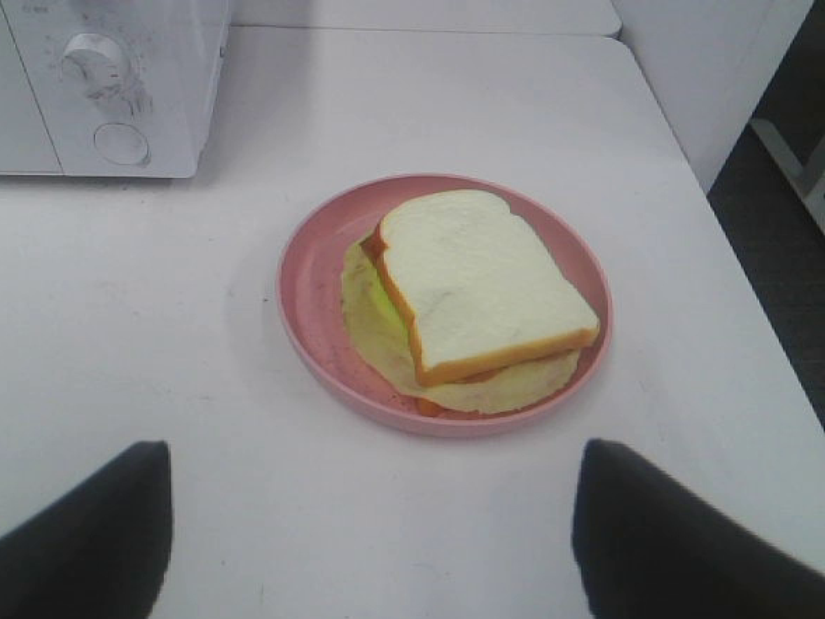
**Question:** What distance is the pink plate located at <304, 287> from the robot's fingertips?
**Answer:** 0.349m

